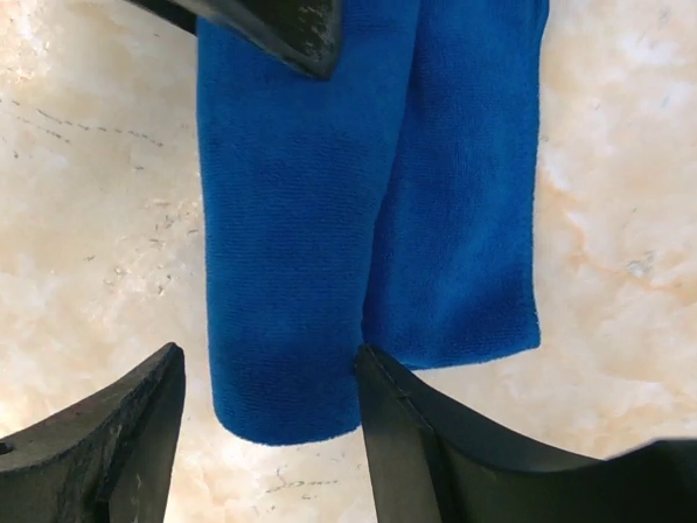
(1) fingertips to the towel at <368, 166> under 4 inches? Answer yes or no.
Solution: Yes.
